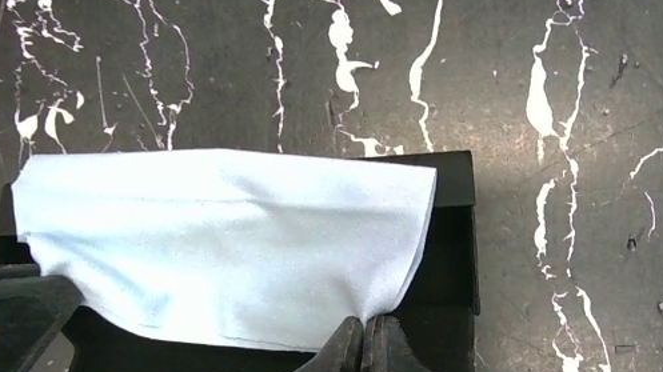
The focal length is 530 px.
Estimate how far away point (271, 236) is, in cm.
15.5
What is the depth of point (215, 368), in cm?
20.3
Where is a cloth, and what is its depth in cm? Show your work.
Pixel: (240, 248)
Edges: (211, 344), (227, 149)
Size in the image = sqrt((227 - 211)^2 + (344 - 149)^2) = 196 px
Physical size ≈ 6.2 cm
Distance from the camera = focal length * physical size / size in the image = 530 * 6.2 / 196 = 16.8 cm
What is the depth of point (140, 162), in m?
0.16
